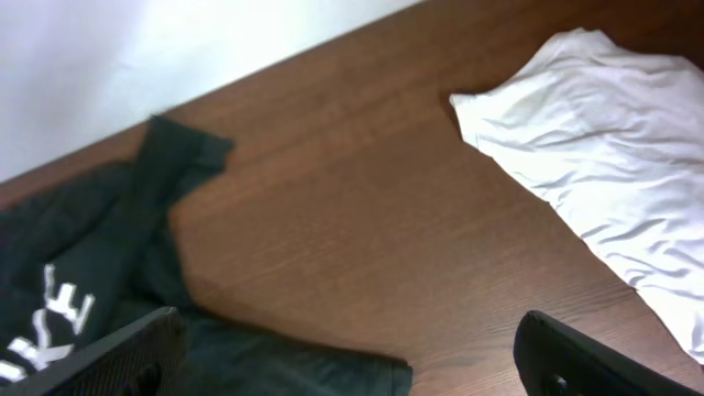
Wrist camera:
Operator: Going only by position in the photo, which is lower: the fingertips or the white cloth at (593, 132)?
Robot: The fingertips
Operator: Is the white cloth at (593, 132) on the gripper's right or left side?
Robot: Right
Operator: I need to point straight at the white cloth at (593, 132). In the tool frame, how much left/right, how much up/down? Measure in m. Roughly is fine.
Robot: Right 0.28 m, down 0.03 m
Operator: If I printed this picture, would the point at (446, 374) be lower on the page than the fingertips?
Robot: Yes
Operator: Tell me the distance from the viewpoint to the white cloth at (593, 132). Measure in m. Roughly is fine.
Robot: Approximately 0.41 m
